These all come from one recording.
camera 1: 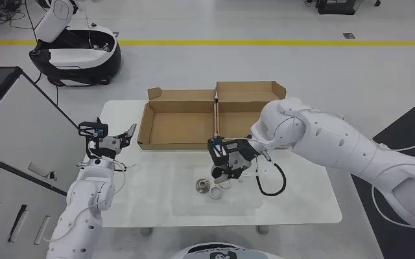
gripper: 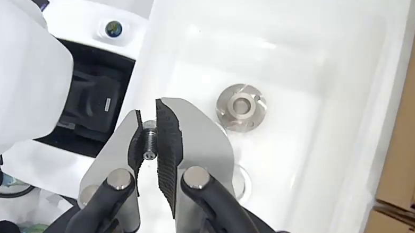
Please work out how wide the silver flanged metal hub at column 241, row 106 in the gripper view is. Looks like 56 mm.
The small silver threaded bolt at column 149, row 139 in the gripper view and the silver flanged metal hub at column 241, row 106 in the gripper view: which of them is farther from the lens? I'd go with the silver flanged metal hub.
